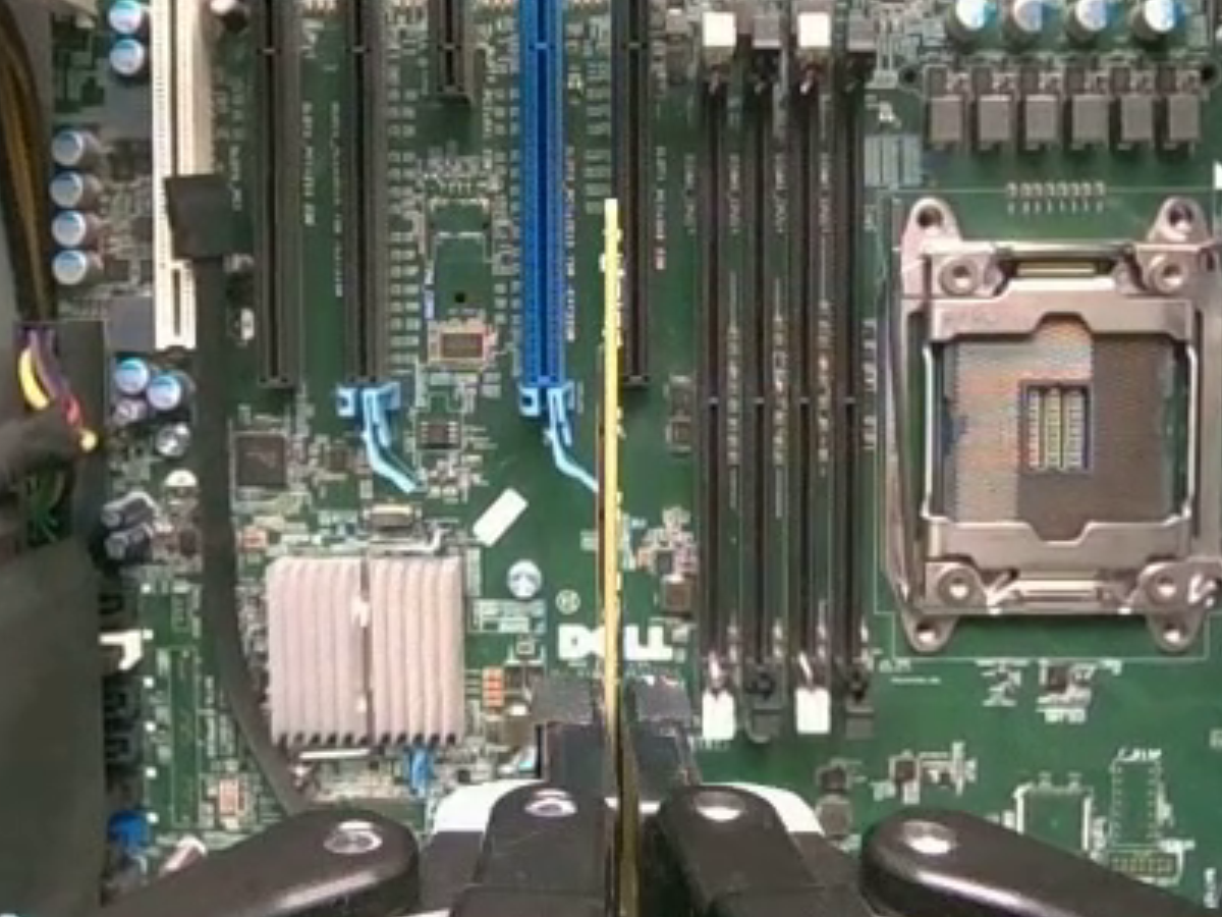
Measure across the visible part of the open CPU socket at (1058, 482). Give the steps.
Actual size: about 8.4 cm
Edges: (1058, 243), (1058, 615)
Apparent size = 615 - 243 = 372 px
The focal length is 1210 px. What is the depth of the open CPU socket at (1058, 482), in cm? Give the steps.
Depth = focal length * actual size / apparent size = 1210 * 8.4 / 372 = 27.3 cm
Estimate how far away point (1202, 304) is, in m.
0.269
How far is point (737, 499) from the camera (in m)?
0.276
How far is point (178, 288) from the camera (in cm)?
26.9
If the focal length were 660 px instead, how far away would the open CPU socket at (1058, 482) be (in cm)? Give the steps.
Depth = focal length * actual size / apparent size = 660 * 8.4 / 372 = 14.9 cm
